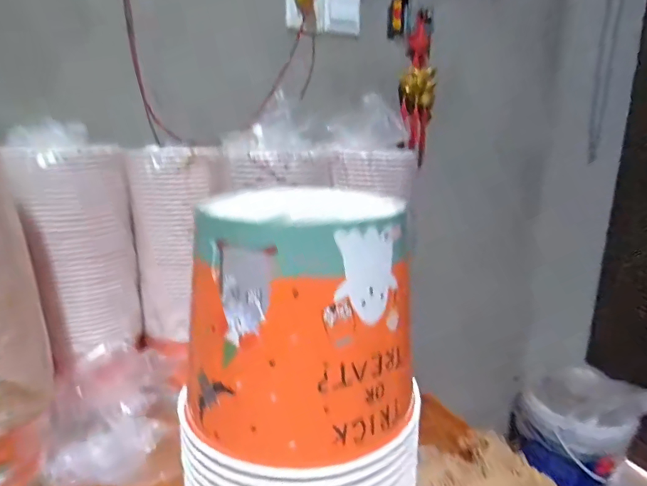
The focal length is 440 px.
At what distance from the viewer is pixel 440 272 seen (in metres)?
1.579

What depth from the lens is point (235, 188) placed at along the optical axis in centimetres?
63.0

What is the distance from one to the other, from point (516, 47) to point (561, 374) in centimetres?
99.6

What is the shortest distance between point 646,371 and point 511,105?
0.859 m

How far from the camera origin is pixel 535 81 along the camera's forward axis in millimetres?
1189

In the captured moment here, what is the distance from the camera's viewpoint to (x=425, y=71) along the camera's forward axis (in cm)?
105.3

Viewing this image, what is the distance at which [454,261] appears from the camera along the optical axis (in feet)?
5.118

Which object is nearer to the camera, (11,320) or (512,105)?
(11,320)

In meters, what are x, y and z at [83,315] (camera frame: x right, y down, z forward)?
(-0.368, 0.111, 0.685)

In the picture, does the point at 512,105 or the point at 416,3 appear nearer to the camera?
the point at 416,3

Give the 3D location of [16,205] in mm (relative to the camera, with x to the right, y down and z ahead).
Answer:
(-380, -46, 555)

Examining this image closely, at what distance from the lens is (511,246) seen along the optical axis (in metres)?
1.444

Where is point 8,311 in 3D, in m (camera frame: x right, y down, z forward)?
(-0.368, 0.080, 0.523)

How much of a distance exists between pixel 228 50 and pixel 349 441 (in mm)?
1160

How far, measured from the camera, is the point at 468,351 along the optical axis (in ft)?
5.218

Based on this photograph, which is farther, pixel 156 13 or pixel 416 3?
pixel 156 13

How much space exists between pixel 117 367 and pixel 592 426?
1.350 meters

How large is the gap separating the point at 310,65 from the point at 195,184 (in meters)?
0.416

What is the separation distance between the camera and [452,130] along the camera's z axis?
1465 millimetres

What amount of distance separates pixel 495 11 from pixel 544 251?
0.741 metres

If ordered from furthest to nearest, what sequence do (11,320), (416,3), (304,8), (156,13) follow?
(156,13) > (416,3) > (304,8) > (11,320)

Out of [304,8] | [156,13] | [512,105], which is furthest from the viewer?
[512,105]

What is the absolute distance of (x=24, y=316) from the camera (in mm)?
551
